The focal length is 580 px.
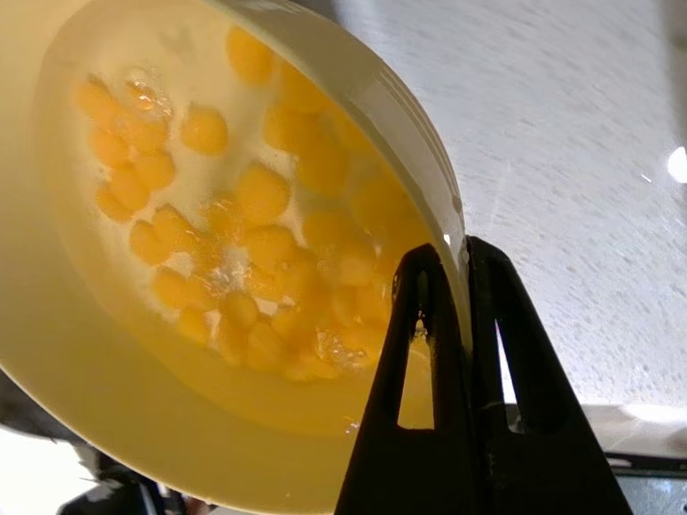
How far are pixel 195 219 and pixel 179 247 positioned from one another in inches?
0.50

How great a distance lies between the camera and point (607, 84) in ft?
0.967

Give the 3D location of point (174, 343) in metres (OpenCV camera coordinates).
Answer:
(-0.059, 0.031, 0.210)

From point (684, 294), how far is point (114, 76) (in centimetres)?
31.1

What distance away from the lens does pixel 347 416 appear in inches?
7.33

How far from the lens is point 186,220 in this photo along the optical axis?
193mm

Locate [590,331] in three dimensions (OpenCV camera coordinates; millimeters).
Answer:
(161, 48, 358)

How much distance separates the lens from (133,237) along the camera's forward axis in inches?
7.91

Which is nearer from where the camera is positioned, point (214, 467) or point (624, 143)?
point (214, 467)

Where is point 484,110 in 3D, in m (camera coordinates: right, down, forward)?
(0.084, -0.087, 0.338)

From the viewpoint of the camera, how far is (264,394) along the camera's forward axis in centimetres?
20.0

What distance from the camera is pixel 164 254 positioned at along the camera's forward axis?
0.200m

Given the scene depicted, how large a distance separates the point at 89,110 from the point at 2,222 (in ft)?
0.146

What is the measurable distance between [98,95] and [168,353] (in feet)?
0.292

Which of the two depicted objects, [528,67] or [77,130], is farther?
[528,67]

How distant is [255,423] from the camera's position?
200mm

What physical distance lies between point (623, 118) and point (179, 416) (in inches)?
10.27

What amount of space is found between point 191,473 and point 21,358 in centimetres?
6.4

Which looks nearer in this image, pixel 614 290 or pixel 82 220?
pixel 82 220

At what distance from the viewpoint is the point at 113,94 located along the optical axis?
0.176 meters

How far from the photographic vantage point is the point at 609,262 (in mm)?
332
